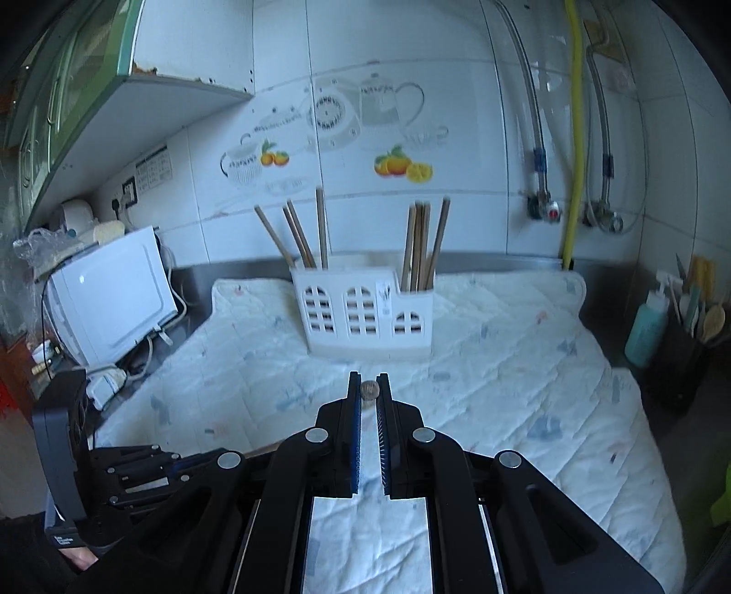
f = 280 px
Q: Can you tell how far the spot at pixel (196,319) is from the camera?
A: about 62.0 cm
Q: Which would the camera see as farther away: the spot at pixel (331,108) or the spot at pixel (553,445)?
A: the spot at pixel (331,108)
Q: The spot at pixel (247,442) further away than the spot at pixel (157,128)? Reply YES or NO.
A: NO
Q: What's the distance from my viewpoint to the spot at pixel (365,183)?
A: about 46.0 cm
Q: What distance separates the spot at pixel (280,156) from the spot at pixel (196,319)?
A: about 43.9 cm
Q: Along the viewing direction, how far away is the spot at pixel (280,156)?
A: about 46.3 cm
